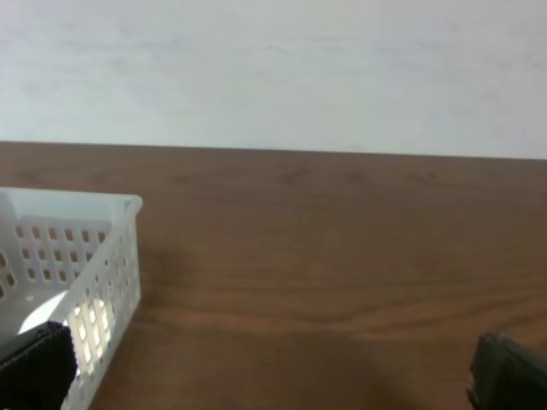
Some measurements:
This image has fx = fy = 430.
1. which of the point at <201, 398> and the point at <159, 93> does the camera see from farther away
The point at <159, 93> is the farther one.
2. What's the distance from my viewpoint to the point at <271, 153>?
Its depth is about 61.3 cm.
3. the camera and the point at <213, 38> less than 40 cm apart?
No
